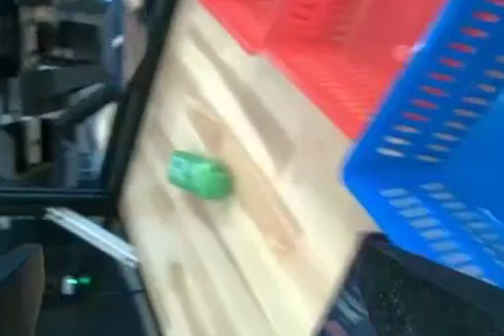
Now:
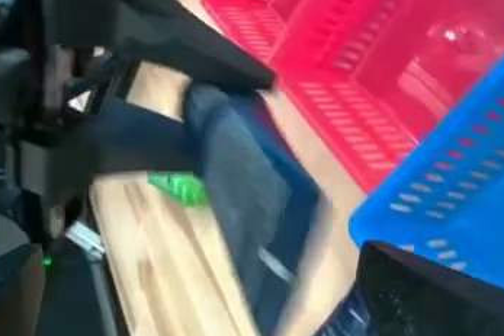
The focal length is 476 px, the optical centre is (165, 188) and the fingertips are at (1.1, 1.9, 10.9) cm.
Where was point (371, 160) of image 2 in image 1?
[358, 112]
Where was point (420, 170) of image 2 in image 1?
[398, 110]
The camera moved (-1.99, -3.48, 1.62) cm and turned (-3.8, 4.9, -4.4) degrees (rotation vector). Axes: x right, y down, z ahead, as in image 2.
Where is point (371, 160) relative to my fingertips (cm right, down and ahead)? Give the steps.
Match in image 1: (358, 112)
Lens distortion: small
Without the rotation = (358, 112) rotated by (3.8, -4.9, 4.4) degrees = (320, 95)
Parallax in y = 95 - 160 = -65 px
Pixels from centre = 95 - 188 = -93 px
Depth = (focal length * move down - pixels from centre * move ahead) / parallax = (476 * (-3.48) - (-93) * 1.62) / (-65) = (-1656.48 - (-150.66)) / (-65) = -1505.82 / (-65) = 23.2 cm
Right of the camera = (x - centre x) * depth / focal length = (371 - 165) * 23.2 / 476 = 10.0 cm
Down from the camera = (y - centre y) * depth / focal length = (160 - 188) * 23.2 / 476 = -1.4 cm
Offset = (right, down, depth) - fingertips = (10.0, -1.4, 23.2) - (1.1, 1.9, 10.9) = (8.9, -3.3, 12.3) cm
Between the fingers? no
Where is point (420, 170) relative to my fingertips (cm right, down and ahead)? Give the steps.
Match in image 1: (398, 110)
Lens distortion: small
Without the rotation = (398, 110) rotated by (3.8, -4.9, 4.4) degrees = (358, 97)
Parallax in y = 97 - 170 = -73 px
Pixels from centre = 97 - 188 = -91 px
Depth = (focal length * move down - pixels from centre * move ahead) / parallax = (476 * (-3.48) - (-91) * 1.62) / (-73) = (-1656.48 - (-147.42)) / (-73) = -1509.06 / (-73) = 20.7 cm
Right of the camera = (x - centre x) * depth / focal length = (420 - 165) * 20.7 / 476 = 11.1 cm
Down from the camera = (y - centre y) * depth / focal length = (170 - 188) * 20.7 / 476 = -0.8 cm
Offset = (right, down, depth) - fingertips = (11.1, -0.8, 20.7) - (1.1, 1.9, 10.9) = (10.0, -2.7, 9.8) cm
Between the fingers? no
